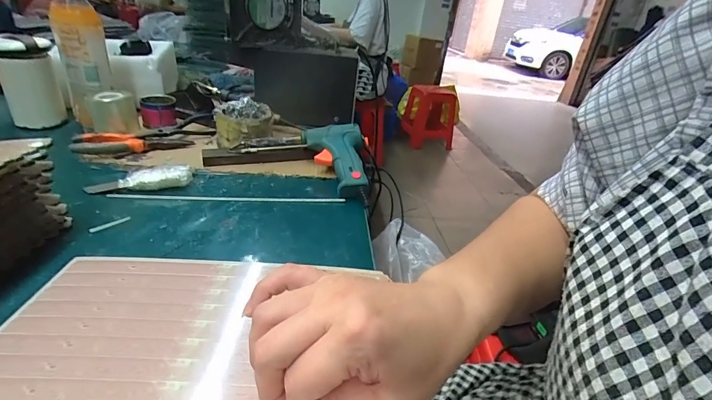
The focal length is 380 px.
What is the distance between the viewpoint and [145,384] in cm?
24.1

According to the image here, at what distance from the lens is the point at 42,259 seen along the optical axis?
35.1cm

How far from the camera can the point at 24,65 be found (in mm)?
554

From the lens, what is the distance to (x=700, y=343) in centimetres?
14.0

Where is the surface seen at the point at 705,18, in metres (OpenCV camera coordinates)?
(0.187, -0.097, 0.202)

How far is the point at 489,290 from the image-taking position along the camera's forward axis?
0.249 meters

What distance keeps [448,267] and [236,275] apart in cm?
18.5

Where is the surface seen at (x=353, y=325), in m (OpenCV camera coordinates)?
(-0.001, 0.061, 0.184)

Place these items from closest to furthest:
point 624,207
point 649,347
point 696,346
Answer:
point 696,346
point 649,347
point 624,207

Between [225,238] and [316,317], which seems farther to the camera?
[225,238]

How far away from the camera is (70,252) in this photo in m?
0.358

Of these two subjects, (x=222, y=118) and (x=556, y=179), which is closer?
(x=556, y=179)

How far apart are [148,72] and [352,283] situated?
2.228 ft

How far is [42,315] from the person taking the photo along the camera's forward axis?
28.5 centimetres

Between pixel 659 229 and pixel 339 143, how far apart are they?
42.2 cm

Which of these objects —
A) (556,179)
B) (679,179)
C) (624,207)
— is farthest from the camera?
(556,179)

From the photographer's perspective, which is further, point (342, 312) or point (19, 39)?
point (19, 39)

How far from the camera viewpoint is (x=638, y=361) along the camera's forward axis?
163mm

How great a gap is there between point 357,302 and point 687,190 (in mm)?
169

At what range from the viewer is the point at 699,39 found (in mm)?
205

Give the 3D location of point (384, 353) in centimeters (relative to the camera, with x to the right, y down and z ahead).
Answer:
(1.4, 7.5, 18.5)

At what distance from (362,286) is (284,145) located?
1.305 feet

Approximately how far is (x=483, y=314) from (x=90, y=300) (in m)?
0.297
